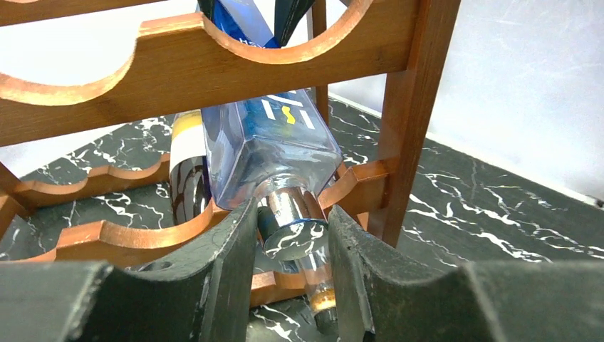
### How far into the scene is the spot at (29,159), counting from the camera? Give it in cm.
48.6

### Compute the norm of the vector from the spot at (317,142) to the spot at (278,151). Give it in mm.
21

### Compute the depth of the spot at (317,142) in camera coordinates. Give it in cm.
16.0

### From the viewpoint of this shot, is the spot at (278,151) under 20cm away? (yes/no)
yes

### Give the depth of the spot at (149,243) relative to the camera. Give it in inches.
8.0

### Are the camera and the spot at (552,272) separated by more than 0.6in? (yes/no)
yes

